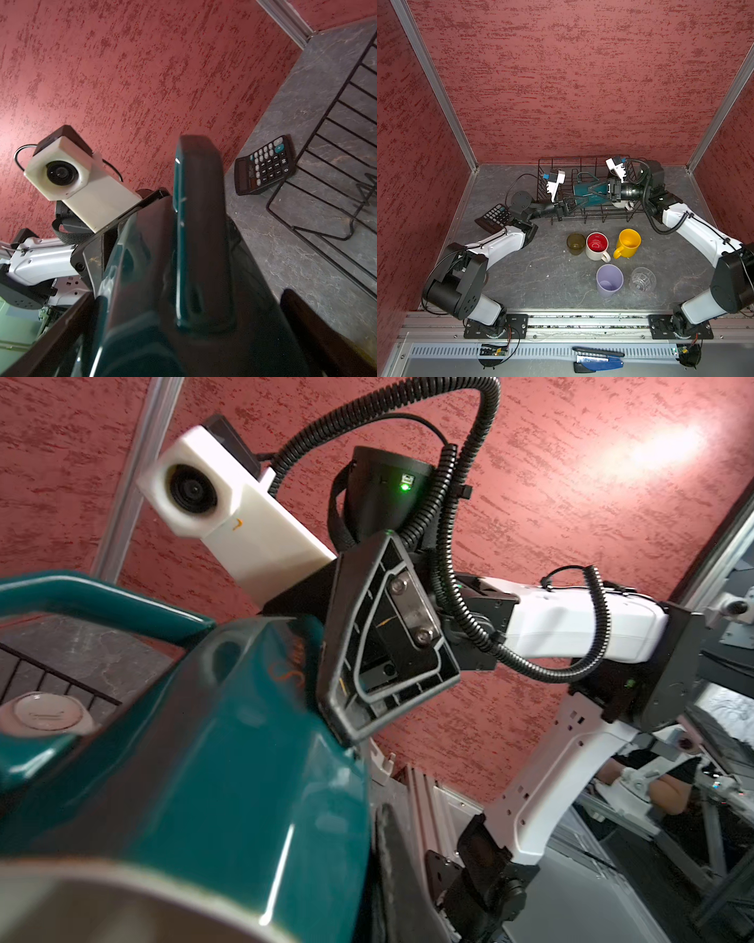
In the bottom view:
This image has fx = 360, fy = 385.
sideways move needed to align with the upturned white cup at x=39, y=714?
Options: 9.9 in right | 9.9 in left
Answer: 9.9 in left
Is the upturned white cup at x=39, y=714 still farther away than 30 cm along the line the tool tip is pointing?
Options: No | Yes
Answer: No
